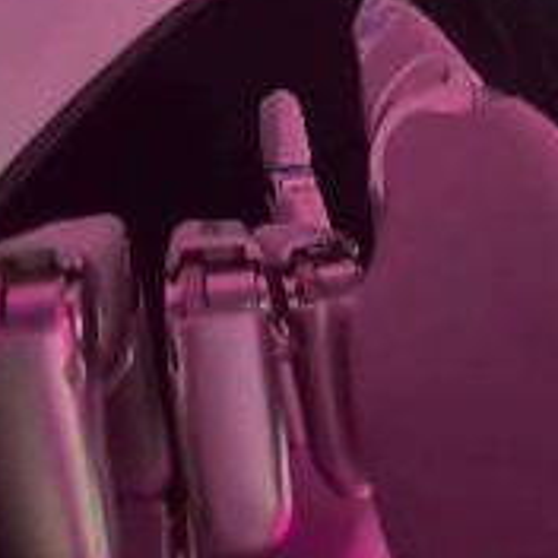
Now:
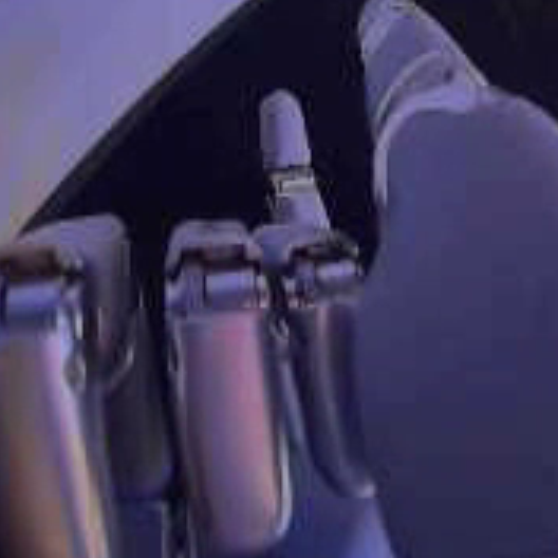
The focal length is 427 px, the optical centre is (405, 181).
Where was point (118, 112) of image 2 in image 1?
[73, 87]
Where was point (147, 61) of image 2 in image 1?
[101, 38]
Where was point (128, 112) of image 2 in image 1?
[84, 88]
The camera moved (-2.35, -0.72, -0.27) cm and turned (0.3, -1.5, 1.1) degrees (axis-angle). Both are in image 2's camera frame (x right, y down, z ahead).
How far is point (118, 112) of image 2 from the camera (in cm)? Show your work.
Match in image 1: (73, 87)
Lens distortion: too large to triangulate
Depth by eye ≈ 20.0 cm
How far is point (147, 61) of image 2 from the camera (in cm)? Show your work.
Match in image 1: (101, 38)
Lens distortion: too large to triangulate
Depth by eye ≈ 20.1 cm
